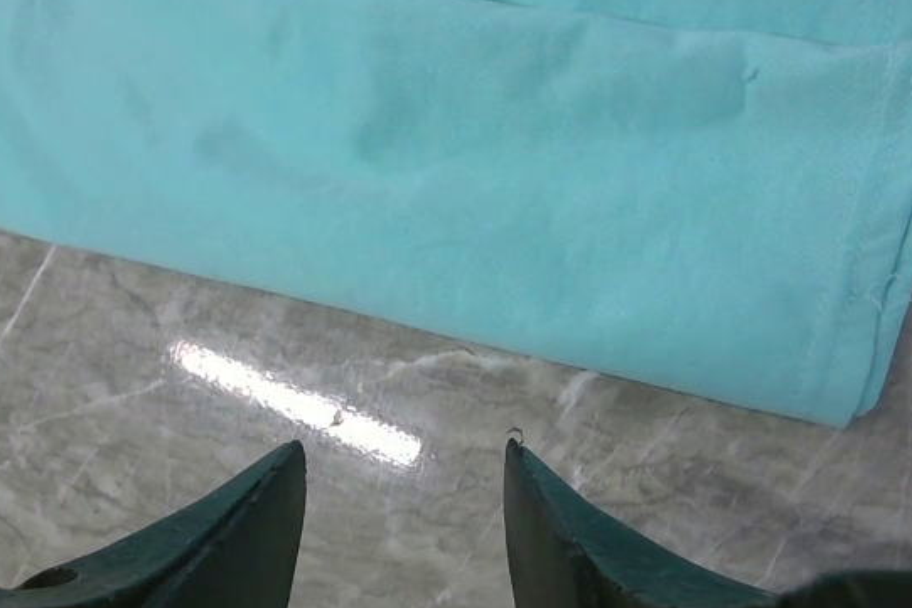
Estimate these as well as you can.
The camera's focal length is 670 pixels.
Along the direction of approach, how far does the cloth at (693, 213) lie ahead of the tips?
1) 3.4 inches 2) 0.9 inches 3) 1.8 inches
1)
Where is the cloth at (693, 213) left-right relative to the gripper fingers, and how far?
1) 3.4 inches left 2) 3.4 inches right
2)
